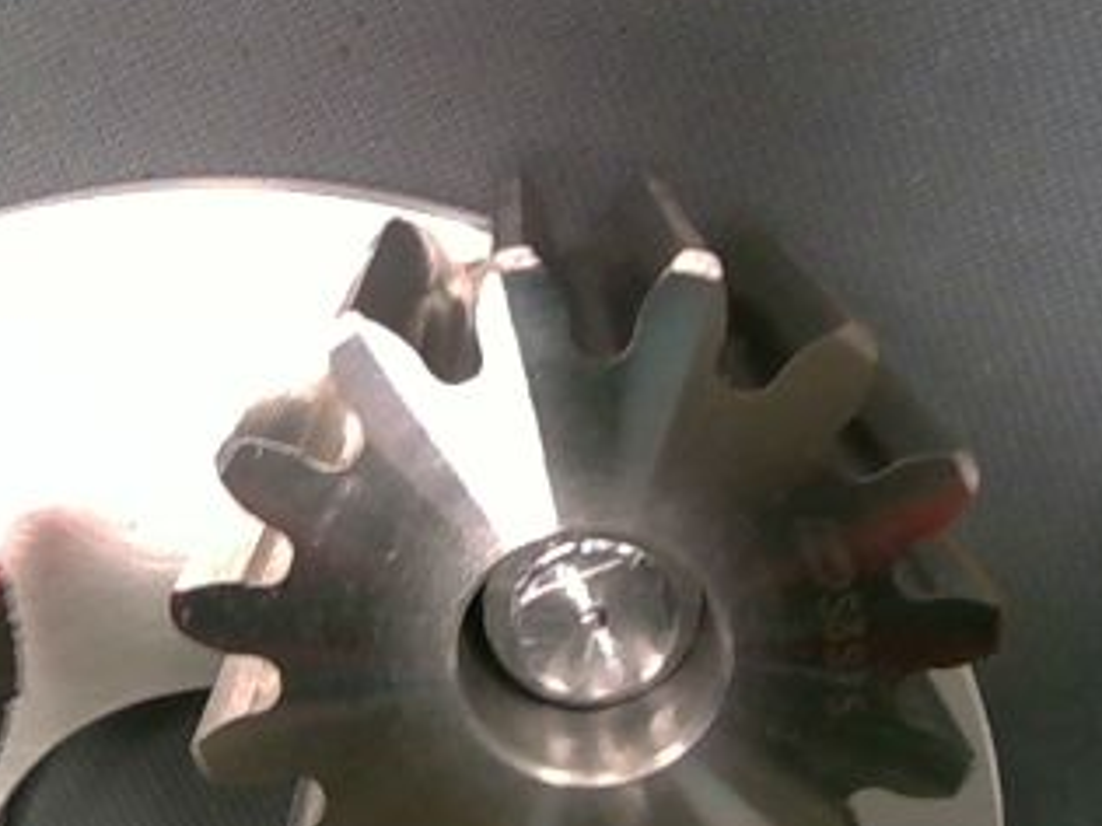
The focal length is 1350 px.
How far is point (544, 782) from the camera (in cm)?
8.1
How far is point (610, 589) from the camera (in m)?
0.082
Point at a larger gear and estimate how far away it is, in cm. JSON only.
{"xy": [592, 614], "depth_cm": 8.2}
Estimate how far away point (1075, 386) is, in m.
0.117
